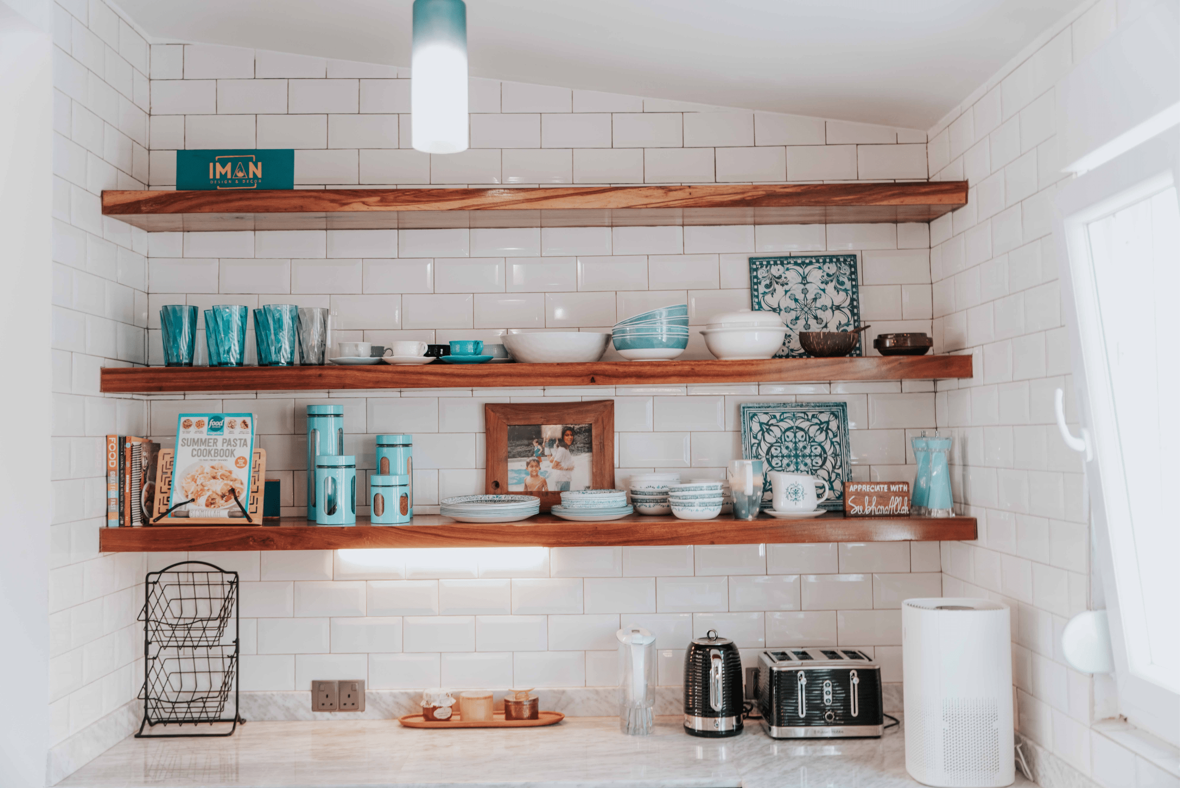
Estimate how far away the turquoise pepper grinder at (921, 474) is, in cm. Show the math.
Edge pixels: (921, 436), (920, 514)
Real span ≈ 22.0 cm
Apparent span = sqrt((921 - 920)^2 + (514 - 436)^2) = 78 px
Focal length ≈ 850 px
Depth = focal length * real span / apparent span = 850 * 22.0 / 78 = 239.7 cm
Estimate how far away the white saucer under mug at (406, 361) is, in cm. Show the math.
Edge pixels: (382, 360), (435, 360)
Real span ≈ 14.4 cm
Apparent span = 435 - 382 = 53 px
Depth = focal length * real span / apparent span = 850 * 14.4 / 53 = 230.9 cm
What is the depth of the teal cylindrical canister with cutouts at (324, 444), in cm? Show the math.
Edge pixels: (315, 404), (314, 519)
Real span ≈ 33.0 cm
Apparent span = sqrt((315 - 314)^2 + (519 - 404)^2) = 115 px
Depth = focal length * real span / apparent span = 850 * 33.0 / 115 = 243.9 cm
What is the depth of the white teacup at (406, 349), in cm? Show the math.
Edge pixels: (389, 348), (427, 348)
Real span ≈ 10.1 cm
Apparent span = 427 - 389 = 38 px
Depth = focal length * real span / apparent span = 850 * 10.1 / 38 = 225.9 cm
